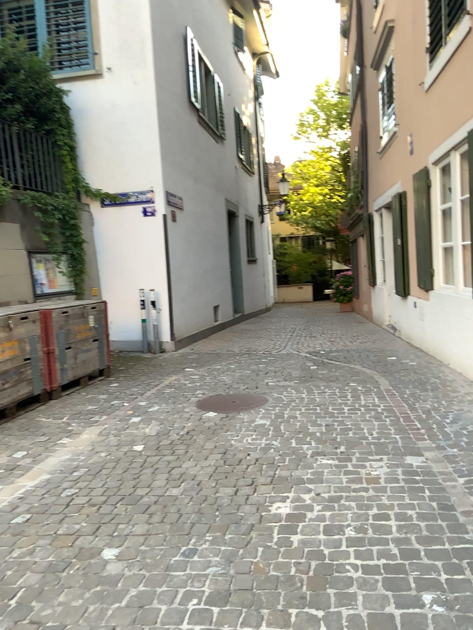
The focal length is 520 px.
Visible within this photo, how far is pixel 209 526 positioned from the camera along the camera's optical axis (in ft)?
8.22

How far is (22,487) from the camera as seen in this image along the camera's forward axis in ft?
10.6

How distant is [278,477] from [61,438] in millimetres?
1950

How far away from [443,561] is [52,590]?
1568 millimetres

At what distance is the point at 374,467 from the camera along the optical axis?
3002mm

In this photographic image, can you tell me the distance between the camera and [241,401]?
480 cm

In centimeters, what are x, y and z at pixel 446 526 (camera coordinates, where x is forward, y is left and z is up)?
(231, -93, -96)

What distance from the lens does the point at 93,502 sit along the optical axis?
2908mm

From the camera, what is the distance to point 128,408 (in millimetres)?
4848

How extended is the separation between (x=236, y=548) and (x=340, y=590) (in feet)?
1.71

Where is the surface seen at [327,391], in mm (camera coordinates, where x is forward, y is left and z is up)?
(4945, -870, -786)

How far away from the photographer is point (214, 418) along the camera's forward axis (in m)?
4.37

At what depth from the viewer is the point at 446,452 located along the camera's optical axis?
10.3 ft

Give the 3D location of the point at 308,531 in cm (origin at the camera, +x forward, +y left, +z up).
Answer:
(236, -33, -101)

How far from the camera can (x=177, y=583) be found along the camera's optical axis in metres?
2.07

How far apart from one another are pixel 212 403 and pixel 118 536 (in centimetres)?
230
